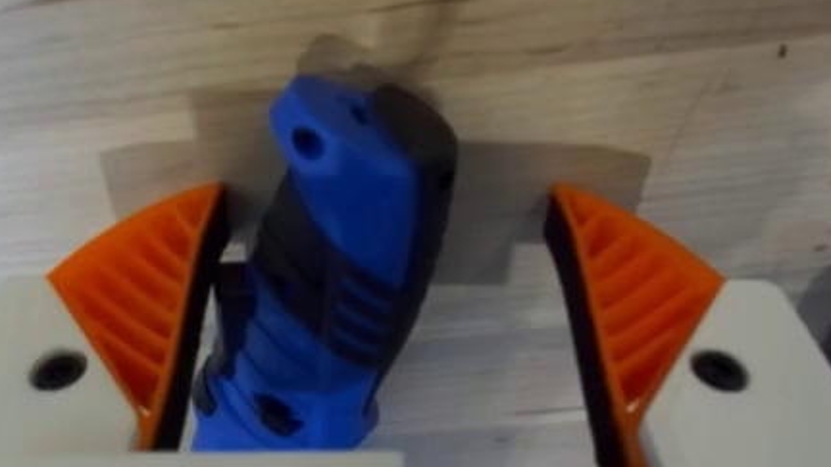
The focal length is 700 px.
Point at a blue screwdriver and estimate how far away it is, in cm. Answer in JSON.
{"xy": [331, 268], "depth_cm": 16.3}
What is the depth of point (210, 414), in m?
0.210
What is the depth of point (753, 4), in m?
0.168
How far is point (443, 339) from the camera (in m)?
0.231
